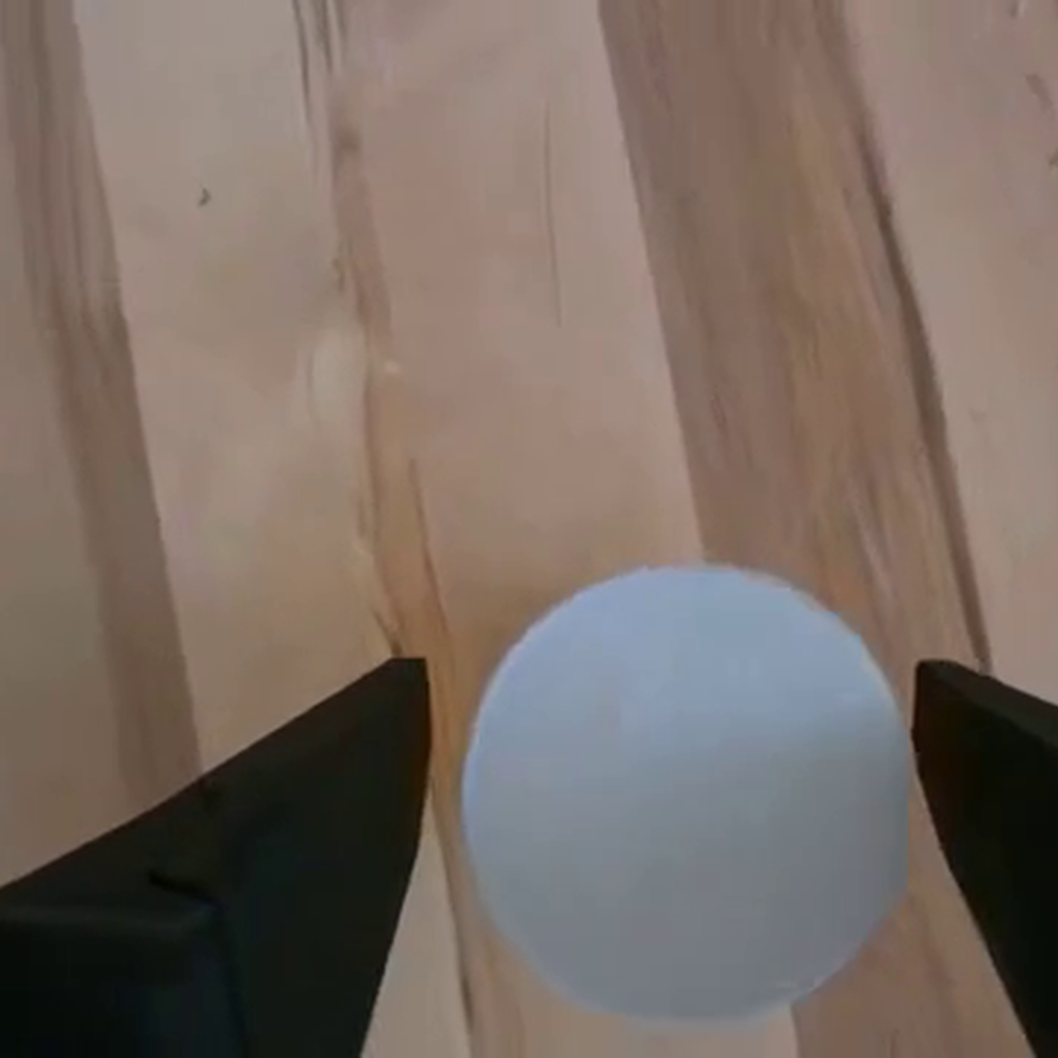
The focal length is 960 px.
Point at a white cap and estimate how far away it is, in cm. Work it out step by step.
Position in the image: (686, 794)
Edges: (462, 792), (906, 792)
Size in pixels = 906 − 462 = 444 px
True size ≈ 4.4 cm
Depth = focal length × true size / size in pixels = 960 × 4.4 / 444 = 9.5 cm
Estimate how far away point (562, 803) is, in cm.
9.4
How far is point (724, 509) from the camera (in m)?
0.157
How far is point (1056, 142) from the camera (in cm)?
16.0
